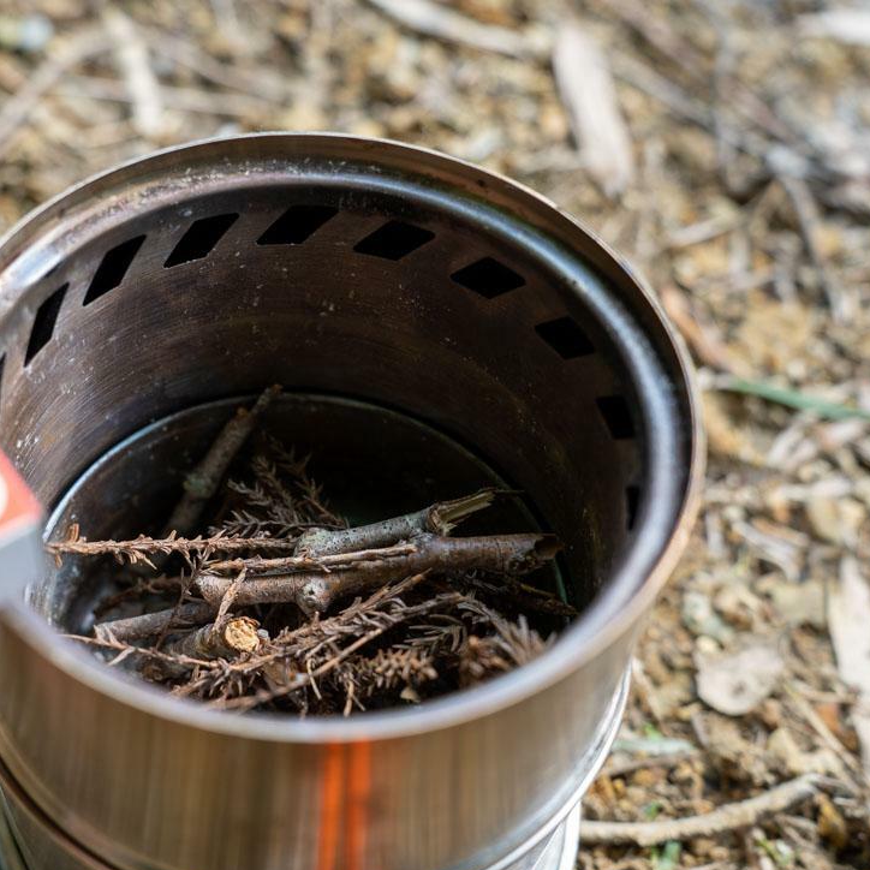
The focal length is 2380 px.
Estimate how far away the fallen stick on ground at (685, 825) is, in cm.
43.8
